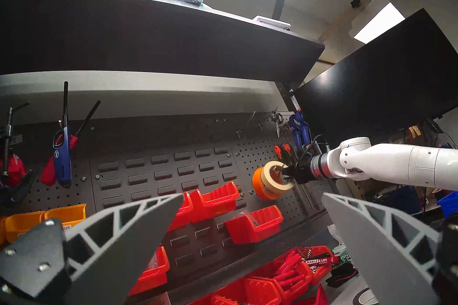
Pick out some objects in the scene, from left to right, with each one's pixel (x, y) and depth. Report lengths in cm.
- red screwdriver: [48, 177], 40.4 cm
- yellow plastic bin: [70, 216], 44.7 cm
- red plastic bin: [153, 278], 37.4 cm
- red plastic bin: [182, 218], 46.6 cm
- red plastic bin: [221, 200], 52.4 cm
- red plastic bin: [241, 229], 57.9 cm
- scissors: [277, 117], 86.1 cm
- blue pliers: [300, 128], 95.4 cm
- red plastic bin: [322, 271], 54.1 cm

